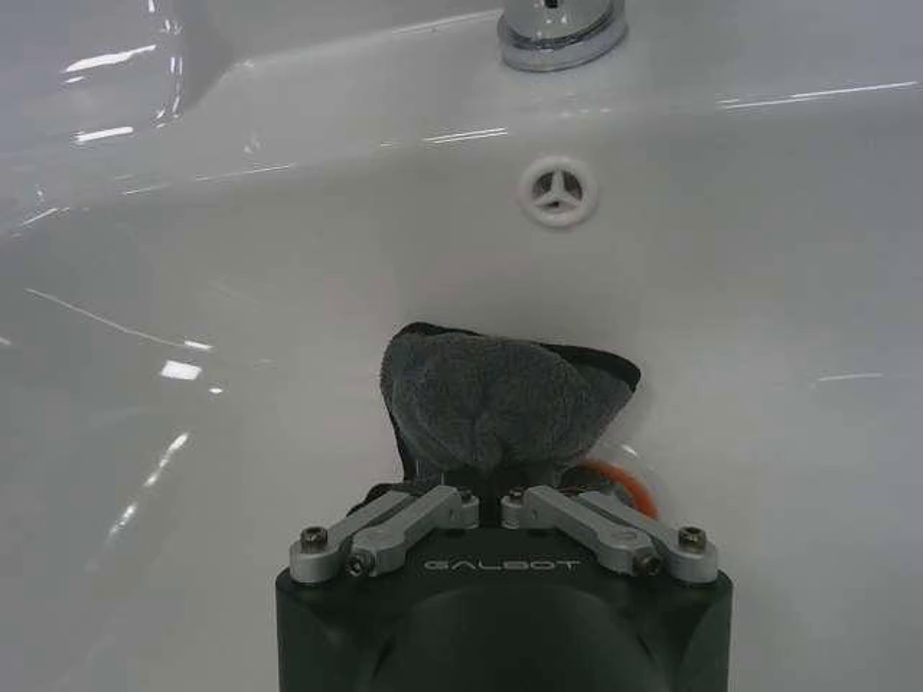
- I'm about to grab the drain located at (558, 193). How wide is it, in metres? Return JSON.
- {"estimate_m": 0.028}
- Depth reading at the drain located at (558, 193), in metres? Return JSON.
- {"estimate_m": 0.205}
- The faucet located at (545, 35) — depth, in metres? Return JSON.
- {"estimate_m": 0.199}
